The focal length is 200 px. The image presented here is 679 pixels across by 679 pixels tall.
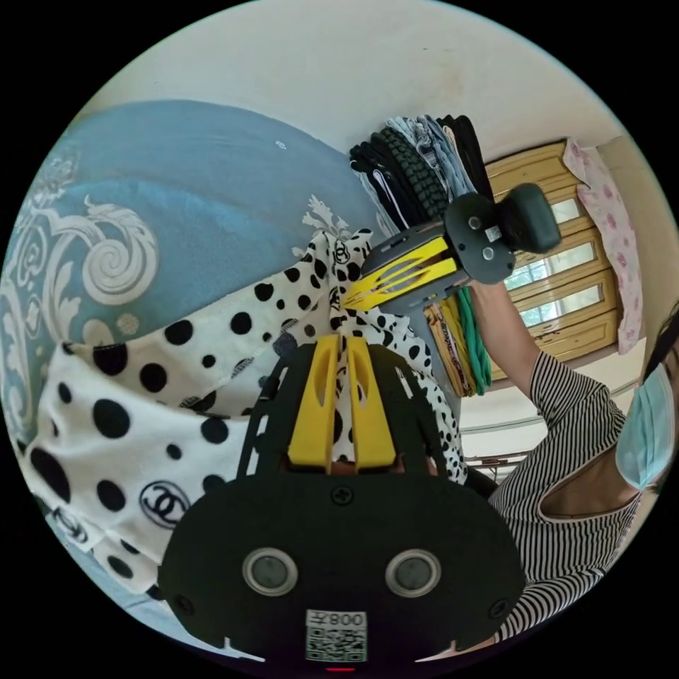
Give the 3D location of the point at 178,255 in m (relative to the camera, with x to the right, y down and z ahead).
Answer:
(-0.154, -0.085, 0.137)

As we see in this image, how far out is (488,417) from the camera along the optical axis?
7.218 ft

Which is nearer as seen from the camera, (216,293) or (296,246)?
(216,293)

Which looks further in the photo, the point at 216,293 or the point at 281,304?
the point at 281,304

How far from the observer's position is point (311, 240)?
0.28 meters

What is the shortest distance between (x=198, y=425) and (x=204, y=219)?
0.20 meters

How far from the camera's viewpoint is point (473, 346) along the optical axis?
60.3 cm

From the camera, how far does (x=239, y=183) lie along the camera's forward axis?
19.7cm

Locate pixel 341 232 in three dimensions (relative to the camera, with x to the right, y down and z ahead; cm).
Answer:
(-0.4, -23.1, 36.7)

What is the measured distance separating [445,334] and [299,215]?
22.80 inches

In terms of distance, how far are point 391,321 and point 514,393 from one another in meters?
2.69

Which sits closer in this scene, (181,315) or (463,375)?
(181,315)

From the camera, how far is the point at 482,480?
0.54m

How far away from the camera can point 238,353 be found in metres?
0.17

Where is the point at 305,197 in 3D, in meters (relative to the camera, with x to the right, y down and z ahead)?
(-0.069, -0.273, 0.304)

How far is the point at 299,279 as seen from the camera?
0.23 meters

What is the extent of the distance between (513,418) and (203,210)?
10.351ft

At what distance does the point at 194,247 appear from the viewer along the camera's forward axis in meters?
0.15

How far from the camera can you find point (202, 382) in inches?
5.38

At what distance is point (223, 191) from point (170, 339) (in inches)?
7.87

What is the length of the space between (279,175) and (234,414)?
1.238ft

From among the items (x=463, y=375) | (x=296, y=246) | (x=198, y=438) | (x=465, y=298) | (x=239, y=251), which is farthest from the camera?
(x=463, y=375)

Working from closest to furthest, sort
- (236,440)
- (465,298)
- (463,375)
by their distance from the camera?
(236,440) < (465,298) < (463,375)
